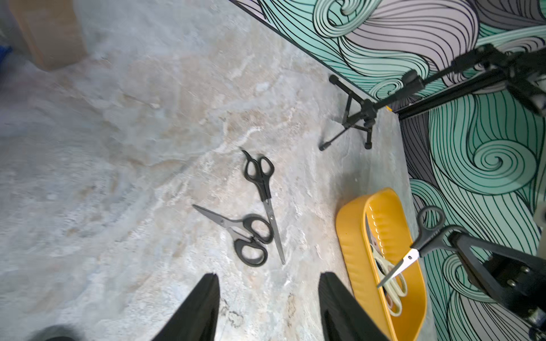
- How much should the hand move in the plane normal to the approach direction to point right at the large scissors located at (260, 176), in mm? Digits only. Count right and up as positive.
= -13, -43
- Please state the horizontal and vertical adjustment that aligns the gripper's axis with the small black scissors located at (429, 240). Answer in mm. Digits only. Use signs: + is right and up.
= +231, -117
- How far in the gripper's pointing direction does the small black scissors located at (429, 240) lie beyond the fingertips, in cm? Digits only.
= 14.3
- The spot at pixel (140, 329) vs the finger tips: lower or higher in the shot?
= lower
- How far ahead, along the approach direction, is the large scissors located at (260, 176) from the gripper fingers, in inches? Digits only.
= 7.4
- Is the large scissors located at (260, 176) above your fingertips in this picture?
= yes
